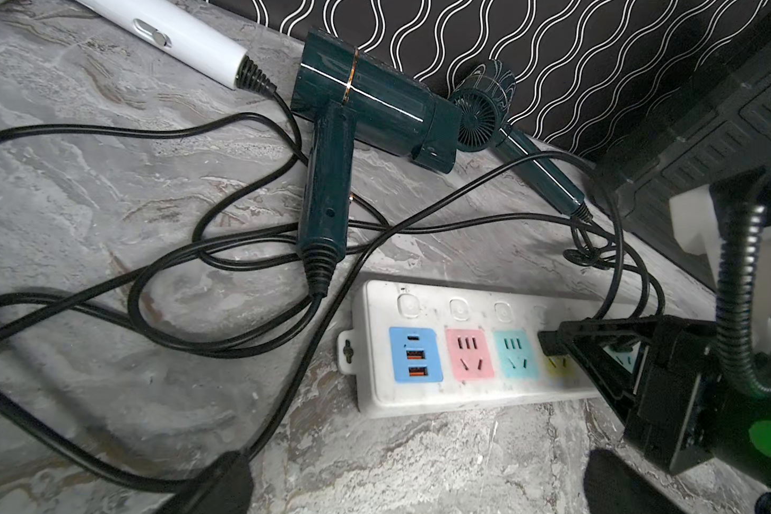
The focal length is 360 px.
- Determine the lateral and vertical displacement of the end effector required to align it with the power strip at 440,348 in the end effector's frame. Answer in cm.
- Aligning the claw with the power strip at 440,348 in the gripper frame takes 1.3 centimeters right and 6.1 centimeters down.
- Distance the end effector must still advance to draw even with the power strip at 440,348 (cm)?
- The axial distance from the jaws to the power strip at 440,348 is 12.6 centimeters.
